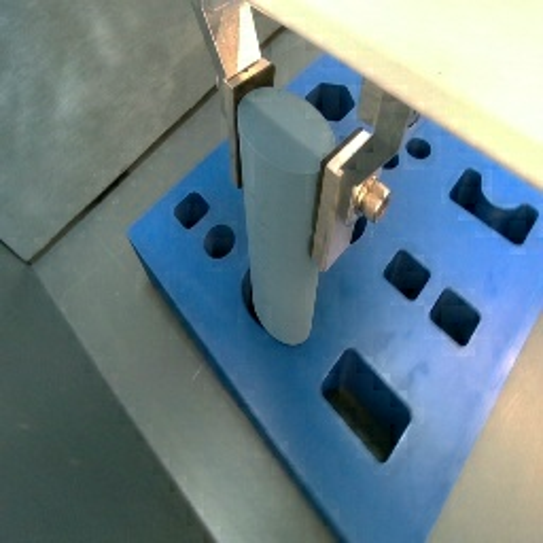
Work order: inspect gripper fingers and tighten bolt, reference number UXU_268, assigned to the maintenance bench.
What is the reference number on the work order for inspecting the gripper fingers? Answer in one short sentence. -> The reference number is UXU_268.
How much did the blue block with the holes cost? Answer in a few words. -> Can't tell from the photo.
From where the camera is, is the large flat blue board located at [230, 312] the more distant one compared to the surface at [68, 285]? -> nope
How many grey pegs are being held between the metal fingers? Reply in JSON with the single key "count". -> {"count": 1}
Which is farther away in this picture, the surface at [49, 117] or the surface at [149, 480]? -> surface at [49, 117]
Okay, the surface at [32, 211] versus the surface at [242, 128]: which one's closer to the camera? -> surface at [242, 128]
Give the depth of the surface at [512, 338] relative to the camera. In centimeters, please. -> 18.5
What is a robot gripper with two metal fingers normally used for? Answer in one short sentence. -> It is used to grasp, hold and move objects.
